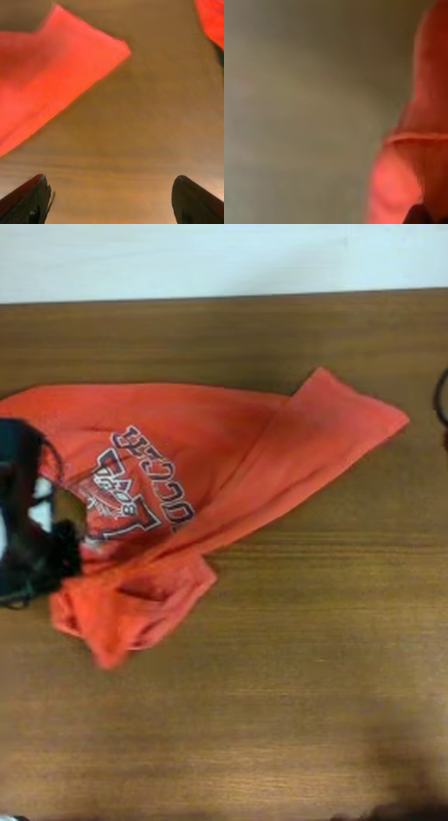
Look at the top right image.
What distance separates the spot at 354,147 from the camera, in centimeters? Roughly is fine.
19 cm
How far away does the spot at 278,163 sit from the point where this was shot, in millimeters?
196 mm
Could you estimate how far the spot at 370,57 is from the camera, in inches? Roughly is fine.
7 in
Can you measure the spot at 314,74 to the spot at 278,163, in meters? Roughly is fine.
0.04 m
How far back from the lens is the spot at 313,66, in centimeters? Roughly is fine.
17 cm
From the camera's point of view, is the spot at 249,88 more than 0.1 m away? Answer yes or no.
Yes
